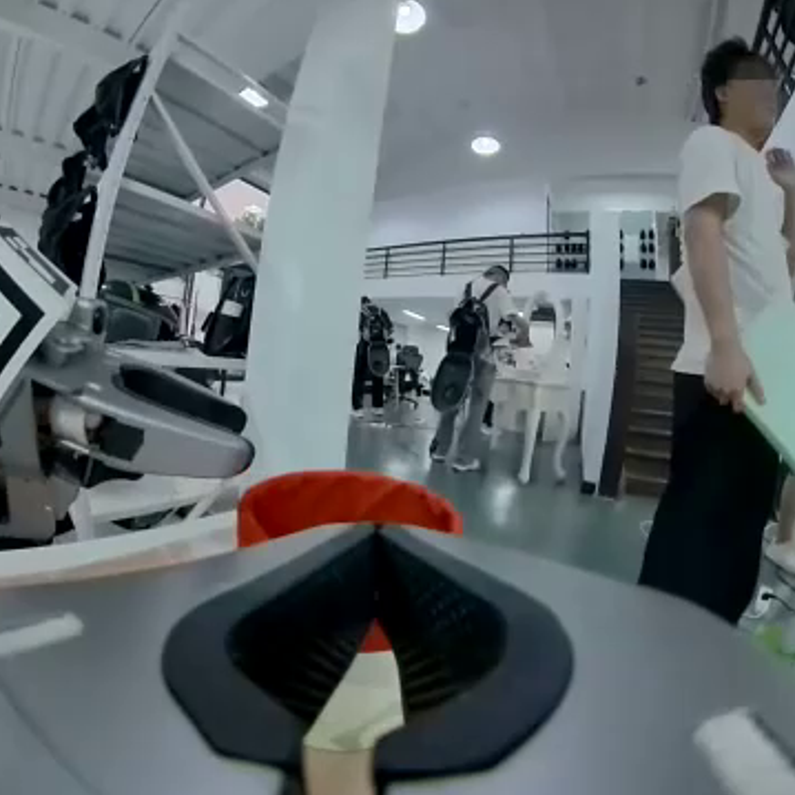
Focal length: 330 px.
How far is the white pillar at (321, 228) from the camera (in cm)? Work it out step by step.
True span ≈ 31.0 cm
Edge pixels: (267, 222), (368, 234)
Apparent span = √((368 - 267)² + (234 - 222)²) = 102 px
Distance = focal length × true span / apparent span = 330 × 31.0 / 102 = 100.3 cm
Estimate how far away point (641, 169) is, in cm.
470.5
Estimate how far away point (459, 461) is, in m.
2.566
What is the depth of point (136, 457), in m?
0.148
